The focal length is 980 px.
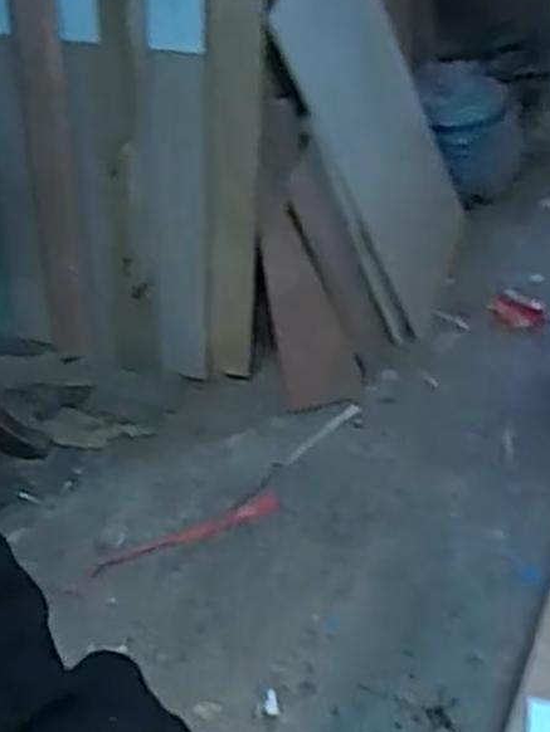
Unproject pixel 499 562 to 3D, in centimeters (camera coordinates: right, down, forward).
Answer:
(38.1, 33.9, 167.3)

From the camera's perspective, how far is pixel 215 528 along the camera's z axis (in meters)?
1.71

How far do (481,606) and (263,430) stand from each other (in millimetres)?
536

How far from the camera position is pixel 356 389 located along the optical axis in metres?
1.94

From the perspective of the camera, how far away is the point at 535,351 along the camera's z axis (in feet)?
6.60

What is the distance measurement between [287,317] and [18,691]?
1611 millimetres

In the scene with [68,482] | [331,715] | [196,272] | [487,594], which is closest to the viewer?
[331,715]

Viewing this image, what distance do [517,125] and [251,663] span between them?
141.1cm

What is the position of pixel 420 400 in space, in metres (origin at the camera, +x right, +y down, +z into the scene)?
(0.280, 0.071, 1.912)

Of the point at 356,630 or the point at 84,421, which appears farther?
the point at 84,421

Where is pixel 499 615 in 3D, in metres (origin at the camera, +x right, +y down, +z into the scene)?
(0.366, 0.411, 1.598)

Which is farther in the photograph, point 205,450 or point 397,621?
point 205,450

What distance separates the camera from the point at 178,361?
201.4cm

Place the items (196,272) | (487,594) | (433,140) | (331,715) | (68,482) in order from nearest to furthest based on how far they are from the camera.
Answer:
(331,715)
(487,594)
(68,482)
(196,272)
(433,140)

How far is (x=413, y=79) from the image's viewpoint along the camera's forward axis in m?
2.21

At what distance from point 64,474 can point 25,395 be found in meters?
0.24

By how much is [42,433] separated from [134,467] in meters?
0.19

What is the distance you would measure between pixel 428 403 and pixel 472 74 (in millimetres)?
918

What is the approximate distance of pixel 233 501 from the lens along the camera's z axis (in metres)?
1.74

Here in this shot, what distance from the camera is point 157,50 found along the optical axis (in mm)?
1823

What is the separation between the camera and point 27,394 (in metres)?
1.98

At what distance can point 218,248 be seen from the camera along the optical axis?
1.96m
